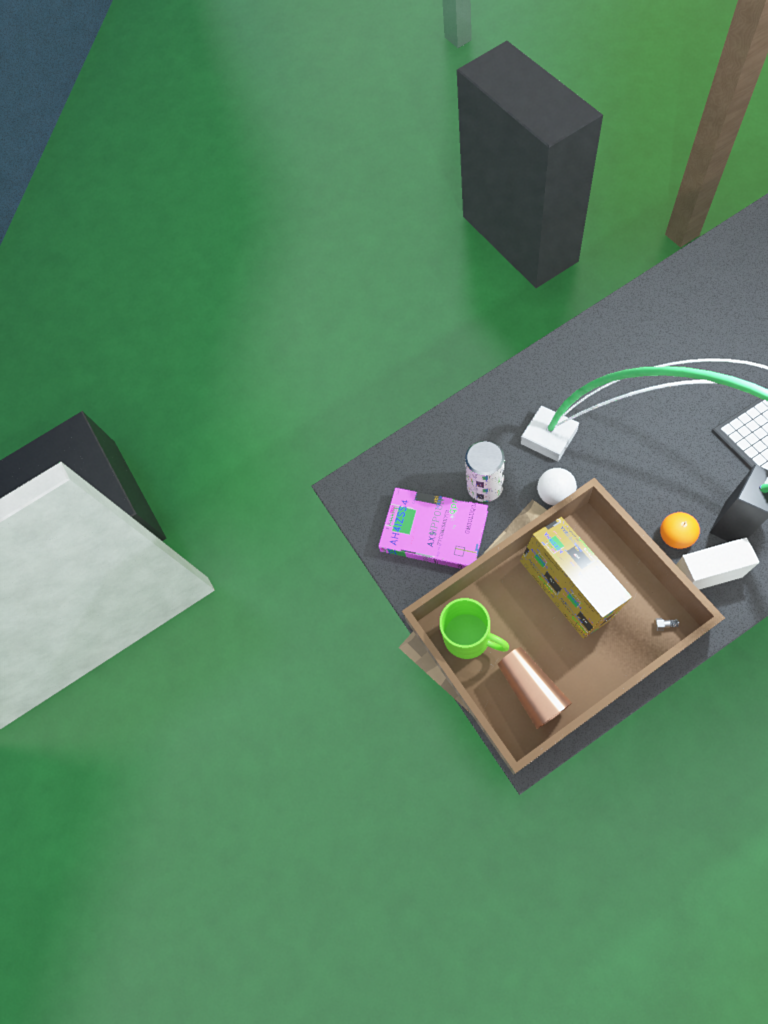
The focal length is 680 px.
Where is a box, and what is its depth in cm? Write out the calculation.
Location: (573, 577)
Opposite edges: (537, 532), (609, 620)
Span in the image = sqrt((609 - 537)^2 + (620 - 532)^2) = 114 px
Real span ≈ 17.5 cm
Depth = focal length * real span / span in the image = 680 * 17.5 / 114 = 104.4 cm
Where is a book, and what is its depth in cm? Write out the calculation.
Location: (433, 528)
Opposite edges: (387, 518), (480, 538)
Span in the image = sqrt((480 - 387)^2 + (538 - 518)^2) = 95 px
Real span ≈ 17.3 cm
Depth = focal length * real span / span in the image = 680 * 17.3 / 95 = 123.8 cm
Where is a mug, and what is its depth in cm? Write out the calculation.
Location: (468, 629)
Opposite edges: (449, 603), (481, 652)
Span in the image = sqrt((481 - 449)^2 + (652 - 603)^2) = 59 px
Real span ≈ 9.4 cm
Depth = focal length * real span / span in the image = 680 * 9.4 / 59 = 108.3 cm
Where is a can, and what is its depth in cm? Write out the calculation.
Location: (484, 470)
Opposite edges: (466, 471), (503, 471)
Span in the image = 503 - 466 = 37 px
Real span ≈ 6.2 cm
Depth = focal length * real span / span in the image = 680 * 6.2 / 37 = 113.9 cm
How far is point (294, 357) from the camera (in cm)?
256.7
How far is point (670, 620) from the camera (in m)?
1.116
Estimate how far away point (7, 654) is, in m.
1.856
